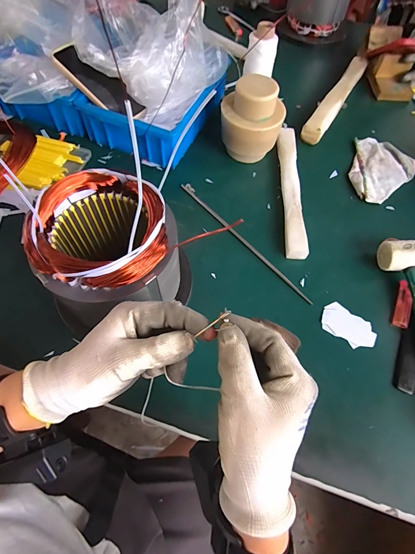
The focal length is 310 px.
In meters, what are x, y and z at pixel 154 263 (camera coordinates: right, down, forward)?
(-0.054, -0.014, 0.306)

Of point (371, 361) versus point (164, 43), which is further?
point (164, 43)

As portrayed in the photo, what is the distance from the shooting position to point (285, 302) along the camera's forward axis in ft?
1.51

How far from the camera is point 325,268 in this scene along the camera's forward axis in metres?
0.49

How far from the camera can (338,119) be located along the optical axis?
2.223 feet

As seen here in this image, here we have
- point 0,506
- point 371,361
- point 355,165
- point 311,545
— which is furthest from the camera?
point 311,545

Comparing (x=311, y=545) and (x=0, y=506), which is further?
(x=311, y=545)

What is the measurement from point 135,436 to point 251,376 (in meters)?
0.96

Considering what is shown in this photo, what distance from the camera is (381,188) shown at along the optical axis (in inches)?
22.62

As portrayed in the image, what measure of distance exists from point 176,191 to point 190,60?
0.741ft

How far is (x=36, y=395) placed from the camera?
25.4 centimetres

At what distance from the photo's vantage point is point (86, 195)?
0.35 meters

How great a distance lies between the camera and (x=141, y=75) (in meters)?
0.53

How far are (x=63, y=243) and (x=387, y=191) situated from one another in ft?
1.85

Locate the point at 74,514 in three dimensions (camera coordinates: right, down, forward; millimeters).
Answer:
(-168, 301, 386)

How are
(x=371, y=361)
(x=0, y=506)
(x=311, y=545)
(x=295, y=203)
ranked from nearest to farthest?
(x=0, y=506)
(x=371, y=361)
(x=295, y=203)
(x=311, y=545)

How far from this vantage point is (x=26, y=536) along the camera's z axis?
0.862 feet

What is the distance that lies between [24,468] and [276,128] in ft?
1.89

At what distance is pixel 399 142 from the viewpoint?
660 millimetres

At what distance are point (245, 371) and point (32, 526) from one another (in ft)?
0.83

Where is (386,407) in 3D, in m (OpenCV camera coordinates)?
(0.235, 0.171, 0.400)

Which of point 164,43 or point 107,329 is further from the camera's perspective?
point 164,43

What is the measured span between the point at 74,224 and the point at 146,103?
323 millimetres
